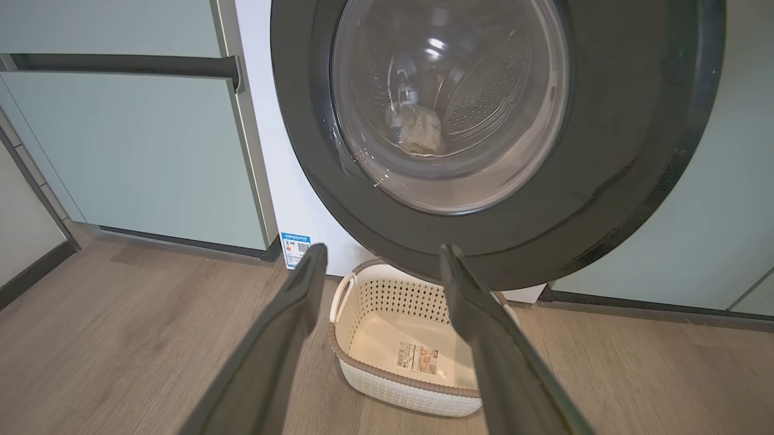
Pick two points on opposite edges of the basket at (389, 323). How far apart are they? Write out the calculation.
Real size ≈ 27.8 cm
Endpoints: (362, 264), (430, 413)
Apparent size = sqrt((430 - 362)^2 + (413 - 264)^2) = 164 px
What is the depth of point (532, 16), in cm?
36.9
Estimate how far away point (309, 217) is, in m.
0.627
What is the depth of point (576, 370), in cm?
58.9
